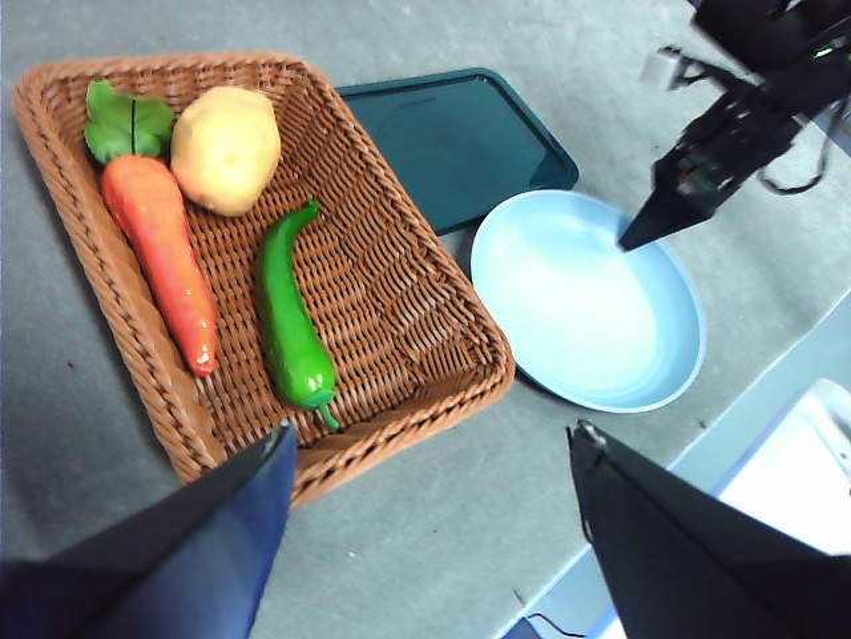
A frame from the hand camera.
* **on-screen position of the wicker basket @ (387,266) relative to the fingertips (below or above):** Above.
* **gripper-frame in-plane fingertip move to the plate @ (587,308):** 12.2 cm right / 9.2 cm down.
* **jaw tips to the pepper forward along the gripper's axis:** 21.1 cm.
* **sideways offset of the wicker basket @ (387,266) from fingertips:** 3.3 cm left.
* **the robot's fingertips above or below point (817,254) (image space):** Below.
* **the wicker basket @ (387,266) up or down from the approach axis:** Down.
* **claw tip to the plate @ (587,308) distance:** 39.0 cm.
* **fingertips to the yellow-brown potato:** 12.2 cm left / 4.1 cm up / 25.9 cm forward.
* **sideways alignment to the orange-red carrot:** 14.9 cm left.
